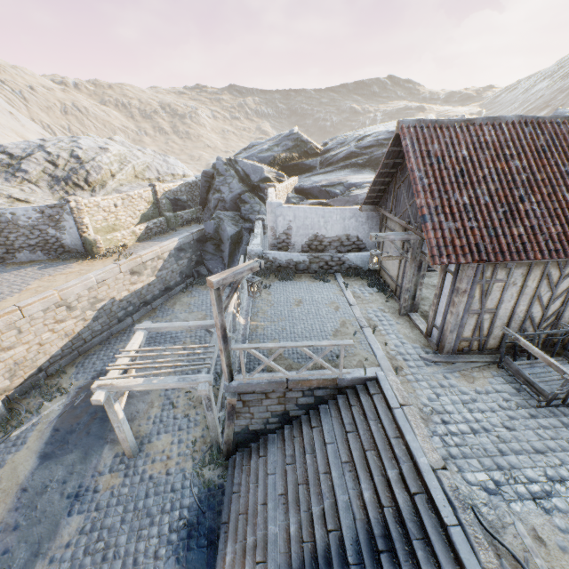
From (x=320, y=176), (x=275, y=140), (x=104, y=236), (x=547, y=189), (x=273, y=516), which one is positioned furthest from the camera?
(x=275, y=140)

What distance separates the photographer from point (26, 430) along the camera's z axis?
33.2 feet

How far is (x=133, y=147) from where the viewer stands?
2966 cm

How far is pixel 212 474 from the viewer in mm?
8586

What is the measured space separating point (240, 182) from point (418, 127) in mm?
15691

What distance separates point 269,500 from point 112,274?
1286 cm

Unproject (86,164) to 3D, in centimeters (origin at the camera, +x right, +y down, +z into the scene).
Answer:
(-1566, -953, 2252)

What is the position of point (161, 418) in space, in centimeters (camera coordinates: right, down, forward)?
(-450, 489, 1041)

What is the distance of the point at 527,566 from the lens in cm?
411

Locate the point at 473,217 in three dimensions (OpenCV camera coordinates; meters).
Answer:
(4.69, -1.67, 7.07)

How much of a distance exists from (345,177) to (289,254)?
11.2 meters

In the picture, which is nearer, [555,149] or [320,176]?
[555,149]

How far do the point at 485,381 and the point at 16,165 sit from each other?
30.6 meters

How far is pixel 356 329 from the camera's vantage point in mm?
9414

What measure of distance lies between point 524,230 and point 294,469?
822 cm

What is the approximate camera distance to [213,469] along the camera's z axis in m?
8.68

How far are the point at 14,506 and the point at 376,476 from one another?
996 cm

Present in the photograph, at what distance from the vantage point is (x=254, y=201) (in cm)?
2075

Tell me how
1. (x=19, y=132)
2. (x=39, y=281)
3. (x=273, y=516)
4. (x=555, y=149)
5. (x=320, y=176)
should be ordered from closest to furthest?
(x=273, y=516) < (x=555, y=149) < (x=39, y=281) < (x=320, y=176) < (x=19, y=132)

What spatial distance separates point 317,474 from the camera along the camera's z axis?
22.1ft

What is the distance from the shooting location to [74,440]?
9.72 m

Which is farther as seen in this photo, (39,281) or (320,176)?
(320,176)

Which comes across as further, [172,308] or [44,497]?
[172,308]
